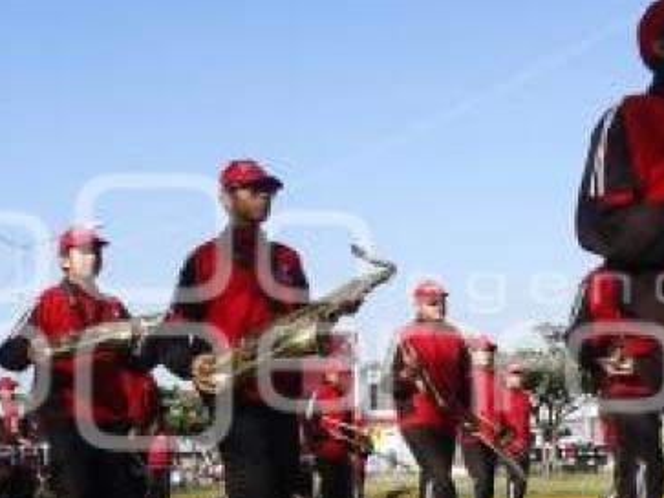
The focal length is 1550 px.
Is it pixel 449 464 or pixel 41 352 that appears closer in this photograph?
pixel 41 352

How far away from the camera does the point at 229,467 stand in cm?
656

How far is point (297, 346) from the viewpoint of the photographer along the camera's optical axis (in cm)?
649

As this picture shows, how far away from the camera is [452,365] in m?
11.4

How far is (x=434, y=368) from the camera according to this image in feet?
37.0

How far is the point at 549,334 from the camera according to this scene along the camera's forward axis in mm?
6738

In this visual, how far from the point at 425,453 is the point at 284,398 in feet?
15.5

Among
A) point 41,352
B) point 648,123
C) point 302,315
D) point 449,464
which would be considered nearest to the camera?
point 648,123

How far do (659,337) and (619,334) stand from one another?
402 mm

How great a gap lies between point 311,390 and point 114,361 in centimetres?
189

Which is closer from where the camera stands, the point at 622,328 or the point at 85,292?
the point at 622,328

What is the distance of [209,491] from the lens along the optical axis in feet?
118

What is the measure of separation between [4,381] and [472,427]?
1185 cm

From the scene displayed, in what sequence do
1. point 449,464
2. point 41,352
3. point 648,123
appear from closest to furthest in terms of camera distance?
point 648,123, point 41,352, point 449,464

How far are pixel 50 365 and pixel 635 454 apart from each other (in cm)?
356

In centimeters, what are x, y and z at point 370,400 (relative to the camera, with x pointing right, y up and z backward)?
(127, -501, -5127)

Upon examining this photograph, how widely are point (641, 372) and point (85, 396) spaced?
4208 millimetres

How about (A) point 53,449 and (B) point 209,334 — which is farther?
(A) point 53,449

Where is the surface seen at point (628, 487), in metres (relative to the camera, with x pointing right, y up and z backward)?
(1.84, -1.49, -9.49)

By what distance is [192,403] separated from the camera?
24.7ft

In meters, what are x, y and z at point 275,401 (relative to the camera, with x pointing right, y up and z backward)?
(-0.24, -0.64, -6.49)

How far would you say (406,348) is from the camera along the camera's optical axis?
37.8ft

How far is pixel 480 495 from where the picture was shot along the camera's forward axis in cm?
1433
